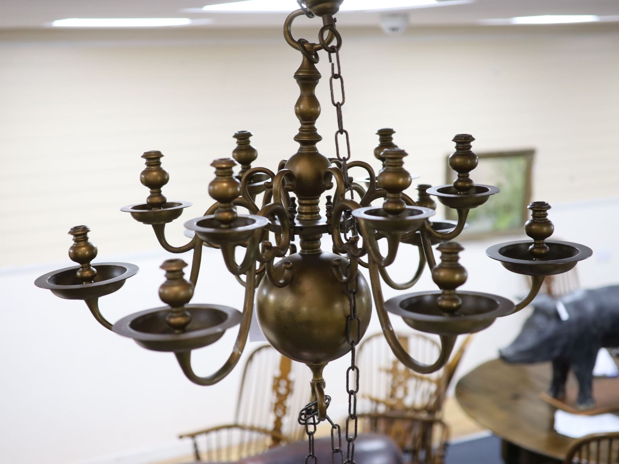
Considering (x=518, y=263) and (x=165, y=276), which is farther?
(x=518, y=263)

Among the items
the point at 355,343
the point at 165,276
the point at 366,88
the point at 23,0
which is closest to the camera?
the point at 165,276

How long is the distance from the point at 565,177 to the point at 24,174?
172 inches

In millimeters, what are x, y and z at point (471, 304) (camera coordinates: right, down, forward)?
(286, 129, 1086)

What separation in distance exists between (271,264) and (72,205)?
3.30 meters

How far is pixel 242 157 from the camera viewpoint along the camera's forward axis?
64.6 inches

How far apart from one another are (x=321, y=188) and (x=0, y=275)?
11.1 ft

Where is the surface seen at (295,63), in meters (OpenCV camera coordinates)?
(-0.10, -1.24, 4.48)

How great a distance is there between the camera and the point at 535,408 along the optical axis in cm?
346

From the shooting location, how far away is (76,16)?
3112 millimetres

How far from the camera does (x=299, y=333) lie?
1.23m

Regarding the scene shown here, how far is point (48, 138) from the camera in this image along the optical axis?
4.02 metres

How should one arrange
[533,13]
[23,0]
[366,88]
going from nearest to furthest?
1. [23,0]
2. [533,13]
3. [366,88]

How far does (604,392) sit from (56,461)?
368cm

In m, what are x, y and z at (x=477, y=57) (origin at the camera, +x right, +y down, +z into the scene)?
(1.36, -1.42, 4.97)

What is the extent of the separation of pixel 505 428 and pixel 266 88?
9.03 ft

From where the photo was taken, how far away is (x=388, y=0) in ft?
9.01

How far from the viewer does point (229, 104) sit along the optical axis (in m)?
4.37

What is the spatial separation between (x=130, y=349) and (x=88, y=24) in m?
2.23

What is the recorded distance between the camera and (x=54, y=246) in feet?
13.6

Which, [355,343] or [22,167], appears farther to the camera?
[22,167]

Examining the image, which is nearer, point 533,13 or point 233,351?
point 233,351

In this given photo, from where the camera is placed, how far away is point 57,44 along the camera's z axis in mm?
3934
